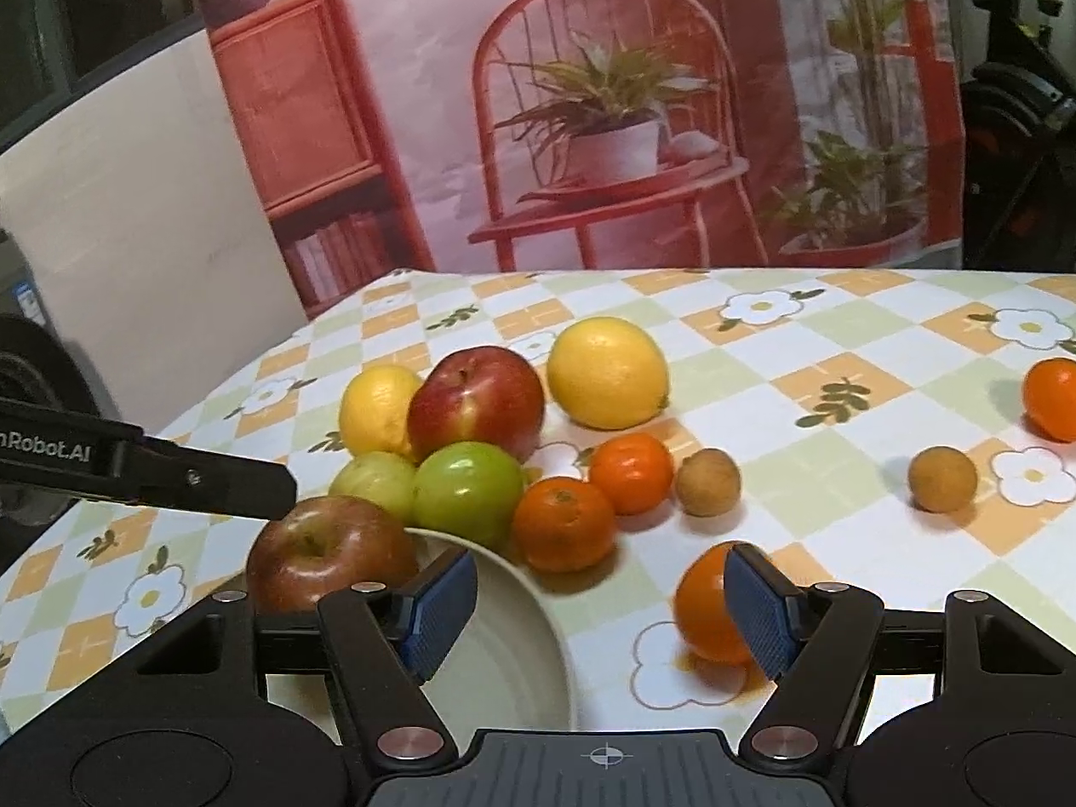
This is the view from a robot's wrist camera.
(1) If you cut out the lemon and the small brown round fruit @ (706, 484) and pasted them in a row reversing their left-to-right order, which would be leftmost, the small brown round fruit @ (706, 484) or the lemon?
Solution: The small brown round fruit
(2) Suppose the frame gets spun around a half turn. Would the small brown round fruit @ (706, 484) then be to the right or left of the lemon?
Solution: Left
